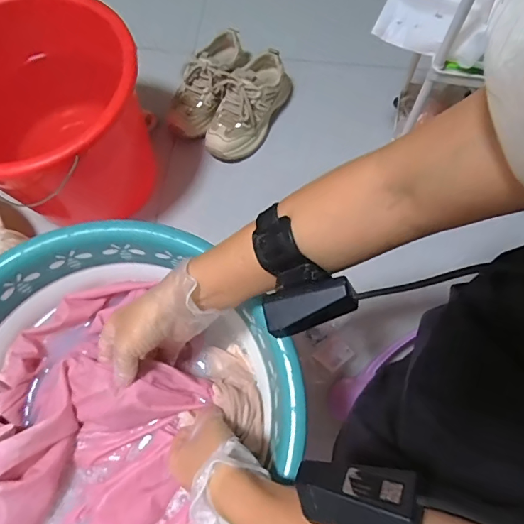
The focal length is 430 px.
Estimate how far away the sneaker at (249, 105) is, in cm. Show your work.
Edge pixels: (277, 50), (214, 157)
Physical size parallel to the image plane ≈ 25.7 cm
Size in pixels = √((277 − 214)² + (157 − 50)²) = 124 px
Distance = focal length × physical size ÷ size in pixels = 430 × 25.7 ÷ 124 = 89.1 cm
